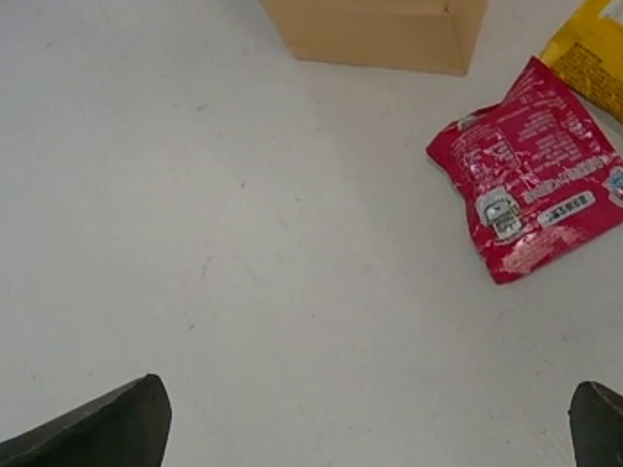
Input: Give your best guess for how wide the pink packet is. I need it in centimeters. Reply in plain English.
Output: About 8 centimetres.
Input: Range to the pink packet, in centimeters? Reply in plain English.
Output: Its depth is about 36 centimetres.
